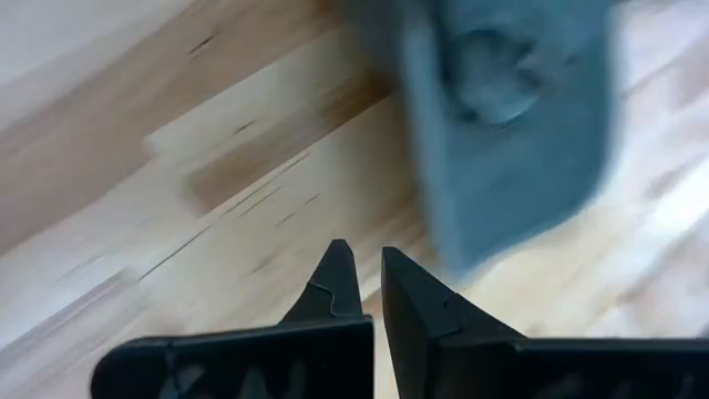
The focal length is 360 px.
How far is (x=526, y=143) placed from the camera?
8.25 inches

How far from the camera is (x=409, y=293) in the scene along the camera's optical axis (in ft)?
0.25

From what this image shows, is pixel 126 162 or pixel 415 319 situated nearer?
pixel 415 319

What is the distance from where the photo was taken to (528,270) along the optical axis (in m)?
0.24

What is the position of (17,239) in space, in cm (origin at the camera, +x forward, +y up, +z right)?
(14.8, -1.5, -14.2)

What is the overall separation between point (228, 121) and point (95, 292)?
0.320ft

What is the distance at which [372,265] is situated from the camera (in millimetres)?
203

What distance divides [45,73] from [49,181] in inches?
1.75

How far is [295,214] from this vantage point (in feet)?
0.61

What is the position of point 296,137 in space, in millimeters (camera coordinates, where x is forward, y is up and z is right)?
(183, 33, -31)

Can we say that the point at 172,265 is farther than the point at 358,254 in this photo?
No

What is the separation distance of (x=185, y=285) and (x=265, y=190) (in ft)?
0.20

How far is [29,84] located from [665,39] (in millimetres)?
392

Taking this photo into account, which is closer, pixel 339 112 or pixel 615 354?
pixel 615 354

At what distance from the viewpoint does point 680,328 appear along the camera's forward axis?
30.3cm

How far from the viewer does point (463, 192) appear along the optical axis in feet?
0.66

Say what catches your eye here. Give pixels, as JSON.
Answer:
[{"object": "hat", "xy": [509, 122]}]

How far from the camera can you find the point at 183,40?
0.16 meters
